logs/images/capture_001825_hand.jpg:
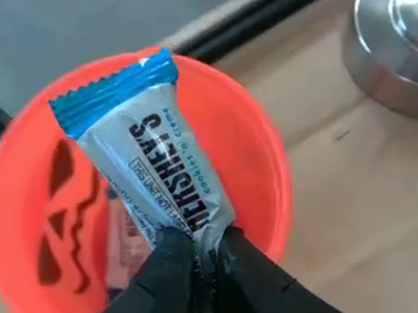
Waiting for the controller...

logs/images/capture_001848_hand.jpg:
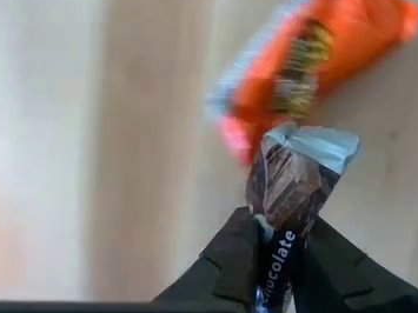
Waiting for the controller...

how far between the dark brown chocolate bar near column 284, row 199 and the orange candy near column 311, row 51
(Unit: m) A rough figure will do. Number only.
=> 0.05
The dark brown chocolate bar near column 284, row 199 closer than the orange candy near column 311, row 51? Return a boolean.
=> true
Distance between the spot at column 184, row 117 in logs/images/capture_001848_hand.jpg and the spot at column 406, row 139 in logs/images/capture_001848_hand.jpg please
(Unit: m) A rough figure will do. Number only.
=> 0.08
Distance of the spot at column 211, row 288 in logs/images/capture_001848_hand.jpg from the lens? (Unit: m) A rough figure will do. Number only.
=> 0.06
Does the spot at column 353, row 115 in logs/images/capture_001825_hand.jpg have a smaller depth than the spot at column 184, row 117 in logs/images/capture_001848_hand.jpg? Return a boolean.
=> false
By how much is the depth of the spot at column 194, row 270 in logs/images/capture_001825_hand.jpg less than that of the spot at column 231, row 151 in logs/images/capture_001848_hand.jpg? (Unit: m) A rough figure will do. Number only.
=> 0.06
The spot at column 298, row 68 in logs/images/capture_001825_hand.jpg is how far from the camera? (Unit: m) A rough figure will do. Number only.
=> 0.34
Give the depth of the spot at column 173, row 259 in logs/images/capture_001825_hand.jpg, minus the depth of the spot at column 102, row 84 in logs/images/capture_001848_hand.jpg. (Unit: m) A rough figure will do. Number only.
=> -0.08
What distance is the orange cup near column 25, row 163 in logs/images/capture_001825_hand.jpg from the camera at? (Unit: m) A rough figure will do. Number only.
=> 0.21
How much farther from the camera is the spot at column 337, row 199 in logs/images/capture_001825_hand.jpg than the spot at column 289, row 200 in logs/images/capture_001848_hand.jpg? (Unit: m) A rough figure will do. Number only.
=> 0.21
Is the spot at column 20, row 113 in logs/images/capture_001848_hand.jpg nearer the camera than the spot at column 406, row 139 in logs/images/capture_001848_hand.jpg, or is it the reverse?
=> spot at column 406, row 139 in logs/images/capture_001848_hand.jpg
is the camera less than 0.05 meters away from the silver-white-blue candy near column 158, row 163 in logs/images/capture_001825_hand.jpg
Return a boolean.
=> false
